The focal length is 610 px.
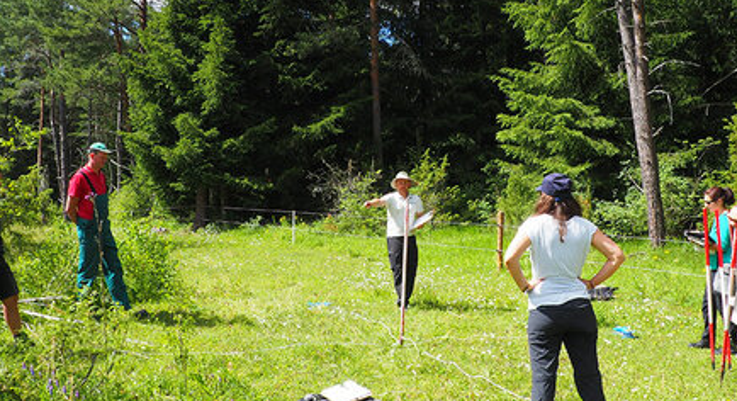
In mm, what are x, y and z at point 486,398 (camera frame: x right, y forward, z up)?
(988, 5047, -1652)

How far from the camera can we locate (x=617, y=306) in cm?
864

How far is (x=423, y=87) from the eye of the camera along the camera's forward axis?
83.6 feet

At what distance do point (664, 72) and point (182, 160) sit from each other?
15276mm

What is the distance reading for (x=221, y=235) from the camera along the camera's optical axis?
62.5 ft

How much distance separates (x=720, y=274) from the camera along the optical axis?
5.77 metres

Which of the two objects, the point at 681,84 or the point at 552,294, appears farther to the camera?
the point at 681,84

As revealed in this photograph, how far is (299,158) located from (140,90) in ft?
19.1

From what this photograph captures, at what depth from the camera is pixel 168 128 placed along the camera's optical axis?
21.6 metres

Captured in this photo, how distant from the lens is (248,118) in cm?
2188

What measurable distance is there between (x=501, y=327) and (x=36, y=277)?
573cm

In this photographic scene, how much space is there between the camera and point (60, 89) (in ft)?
103

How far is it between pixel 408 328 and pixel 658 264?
732 centimetres

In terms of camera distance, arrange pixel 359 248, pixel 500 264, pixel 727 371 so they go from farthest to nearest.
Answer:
pixel 359 248 > pixel 500 264 > pixel 727 371

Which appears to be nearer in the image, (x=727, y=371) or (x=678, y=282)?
(x=727, y=371)

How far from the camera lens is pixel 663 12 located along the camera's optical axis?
1805 cm

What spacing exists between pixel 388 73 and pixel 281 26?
4476 mm

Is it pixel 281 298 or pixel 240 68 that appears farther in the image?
pixel 240 68

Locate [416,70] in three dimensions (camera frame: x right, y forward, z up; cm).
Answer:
(181, 2257, 481)

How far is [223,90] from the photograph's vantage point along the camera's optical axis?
20.3 m

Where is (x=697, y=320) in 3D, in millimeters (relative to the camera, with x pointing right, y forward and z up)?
(4376, 7850, -1595)

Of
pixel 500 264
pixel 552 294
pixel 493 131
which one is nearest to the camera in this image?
pixel 552 294

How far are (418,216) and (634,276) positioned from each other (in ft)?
16.2
